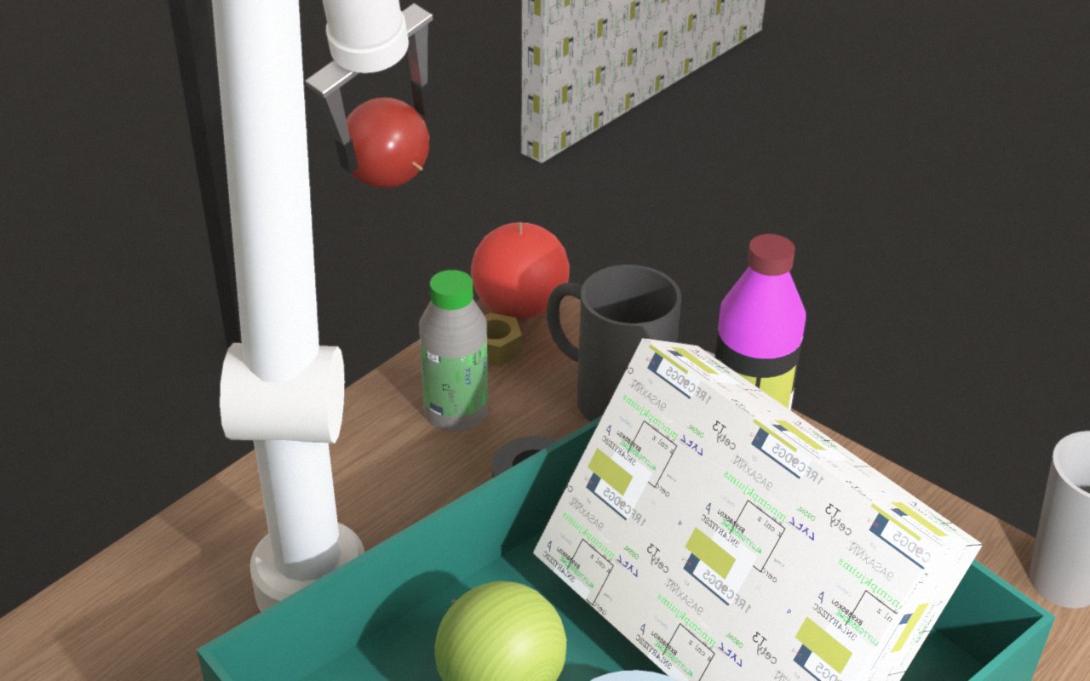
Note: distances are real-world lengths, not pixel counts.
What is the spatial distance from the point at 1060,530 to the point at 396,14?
0.61 m

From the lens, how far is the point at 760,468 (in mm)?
807

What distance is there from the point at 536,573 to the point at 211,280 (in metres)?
1.71

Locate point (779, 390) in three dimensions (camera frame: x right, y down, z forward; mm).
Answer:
(164, 35, 977)

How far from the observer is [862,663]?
29.82 inches

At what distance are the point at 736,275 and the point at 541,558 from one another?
1709 millimetres

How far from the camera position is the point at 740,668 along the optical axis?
2.641 ft

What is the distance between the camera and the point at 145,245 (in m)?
2.60

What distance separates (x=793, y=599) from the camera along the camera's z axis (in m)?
0.79

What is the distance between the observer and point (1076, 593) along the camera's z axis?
91.5 cm

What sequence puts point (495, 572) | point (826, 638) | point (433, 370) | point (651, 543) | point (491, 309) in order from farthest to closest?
point (491, 309), point (433, 370), point (495, 572), point (651, 543), point (826, 638)

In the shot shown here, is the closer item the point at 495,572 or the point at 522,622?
the point at 522,622

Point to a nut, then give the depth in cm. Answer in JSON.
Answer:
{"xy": [502, 339], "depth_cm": 110.3}

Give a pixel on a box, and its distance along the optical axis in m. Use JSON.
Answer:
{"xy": [746, 535], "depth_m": 0.810}

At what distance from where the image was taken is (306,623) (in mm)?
846

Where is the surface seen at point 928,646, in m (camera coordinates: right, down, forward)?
(0.245, 0.196, 0.897)

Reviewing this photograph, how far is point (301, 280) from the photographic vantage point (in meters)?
0.77

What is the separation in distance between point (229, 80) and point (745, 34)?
2673 mm

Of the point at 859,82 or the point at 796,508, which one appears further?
the point at 859,82
